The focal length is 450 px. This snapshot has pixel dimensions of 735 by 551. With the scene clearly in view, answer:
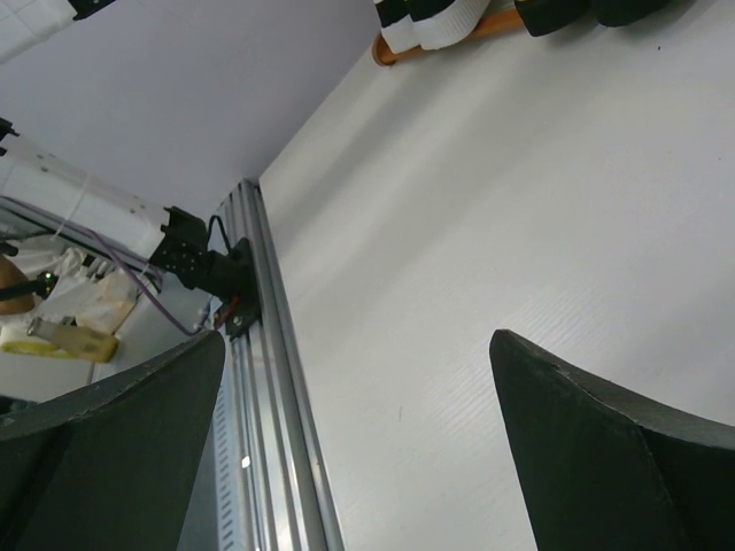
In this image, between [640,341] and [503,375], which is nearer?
[503,375]

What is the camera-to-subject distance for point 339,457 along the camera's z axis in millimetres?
413

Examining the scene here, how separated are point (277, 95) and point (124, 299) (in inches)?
23.78

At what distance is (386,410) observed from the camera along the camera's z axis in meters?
0.398

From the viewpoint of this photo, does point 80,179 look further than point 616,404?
Yes

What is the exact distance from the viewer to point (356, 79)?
2.470 ft

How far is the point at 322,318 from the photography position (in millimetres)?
526

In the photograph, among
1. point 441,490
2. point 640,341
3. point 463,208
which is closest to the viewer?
point 640,341

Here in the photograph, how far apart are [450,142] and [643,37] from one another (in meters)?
0.195

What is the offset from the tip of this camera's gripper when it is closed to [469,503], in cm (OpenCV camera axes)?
(7.4, 13.5, 16.1)

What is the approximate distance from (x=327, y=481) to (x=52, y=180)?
0.449 metres

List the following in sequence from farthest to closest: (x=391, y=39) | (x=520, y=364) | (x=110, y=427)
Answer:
(x=391, y=39) → (x=520, y=364) → (x=110, y=427)

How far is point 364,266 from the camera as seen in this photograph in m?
0.512

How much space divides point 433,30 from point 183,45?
0.463 meters

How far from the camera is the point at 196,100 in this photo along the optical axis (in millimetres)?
807

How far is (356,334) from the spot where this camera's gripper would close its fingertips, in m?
0.324

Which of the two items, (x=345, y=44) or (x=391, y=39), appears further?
(x=345, y=44)

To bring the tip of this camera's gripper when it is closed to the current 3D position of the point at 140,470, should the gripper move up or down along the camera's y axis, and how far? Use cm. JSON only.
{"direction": "down", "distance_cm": 2.0}

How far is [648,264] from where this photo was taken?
296 mm

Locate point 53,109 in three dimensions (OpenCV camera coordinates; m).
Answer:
(-0.533, -0.288, 0.754)

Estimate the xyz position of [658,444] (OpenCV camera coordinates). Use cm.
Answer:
(4.3, 2.4, 6.5)

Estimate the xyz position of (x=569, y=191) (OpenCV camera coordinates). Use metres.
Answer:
(0.164, -0.072, 0.364)

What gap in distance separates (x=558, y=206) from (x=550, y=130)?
8.6cm

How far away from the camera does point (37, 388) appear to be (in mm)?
2203

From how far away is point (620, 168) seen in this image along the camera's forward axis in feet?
1.118

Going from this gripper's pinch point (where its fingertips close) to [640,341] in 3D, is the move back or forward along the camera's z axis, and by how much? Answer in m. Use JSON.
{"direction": "forward", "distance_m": 0.130}

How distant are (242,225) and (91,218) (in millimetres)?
287
